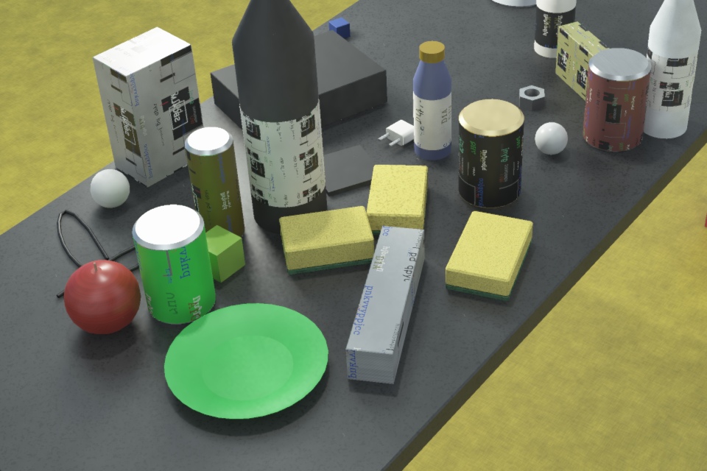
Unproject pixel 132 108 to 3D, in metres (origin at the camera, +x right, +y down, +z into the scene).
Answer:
(-0.258, -0.149, 1.413)

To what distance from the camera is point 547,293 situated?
1.298 m

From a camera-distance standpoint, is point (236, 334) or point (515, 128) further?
point (515, 128)

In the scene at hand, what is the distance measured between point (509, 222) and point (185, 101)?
1.391ft

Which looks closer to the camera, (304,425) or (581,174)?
(304,425)

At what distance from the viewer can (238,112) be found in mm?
1561

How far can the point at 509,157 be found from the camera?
4.505 ft

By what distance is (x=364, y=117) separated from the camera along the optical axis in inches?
62.41

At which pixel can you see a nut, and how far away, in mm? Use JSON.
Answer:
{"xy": [532, 98], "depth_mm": 1570}

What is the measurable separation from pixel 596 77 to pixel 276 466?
2.061 ft

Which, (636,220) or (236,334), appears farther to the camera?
(636,220)

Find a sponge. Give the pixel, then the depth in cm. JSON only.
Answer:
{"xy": [326, 240], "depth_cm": 133.1}

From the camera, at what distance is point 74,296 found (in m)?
1.240

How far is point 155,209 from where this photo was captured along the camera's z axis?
4.152ft

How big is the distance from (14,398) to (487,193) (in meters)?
0.571

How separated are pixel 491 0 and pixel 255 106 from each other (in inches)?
25.50

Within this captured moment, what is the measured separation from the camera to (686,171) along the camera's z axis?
298.6 centimetres

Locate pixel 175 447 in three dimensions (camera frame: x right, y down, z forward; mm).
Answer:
(-170, 203, 1151)

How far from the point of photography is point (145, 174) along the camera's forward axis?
4.831 feet
